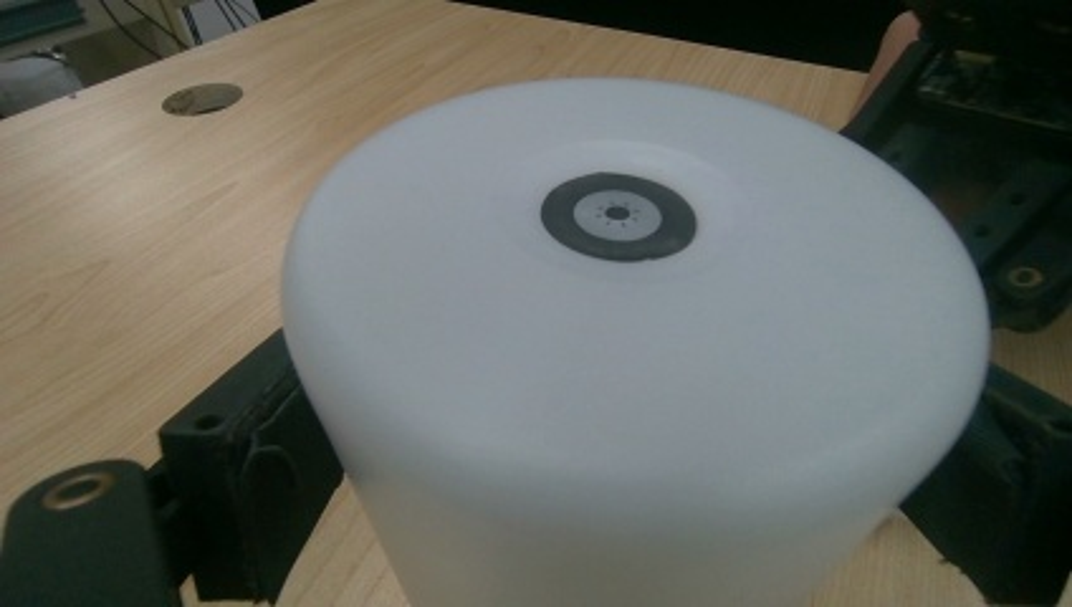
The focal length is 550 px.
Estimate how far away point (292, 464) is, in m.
0.070
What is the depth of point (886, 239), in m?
0.062
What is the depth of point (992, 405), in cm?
6.2
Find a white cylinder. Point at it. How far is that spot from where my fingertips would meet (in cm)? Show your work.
Where the fingertips would meet: pixel (583, 340), depth ≈ 11.4 cm
White cylinder: pixel (638, 327), depth ≈ 5.2 cm
Forward = object depth - fingertip depth = 5.2 - 11.4 = -6.2 cm
Right of the fingertips ≈ 0.0 cm
Down from the fingertips ≈ -0.5 cm
Straight-line distance = sqrt(forward^2 + right^2 + down^2) = sqrt((-6.2)^2 + 0.0^2 + (-0.5)^2) = 6.2 cm
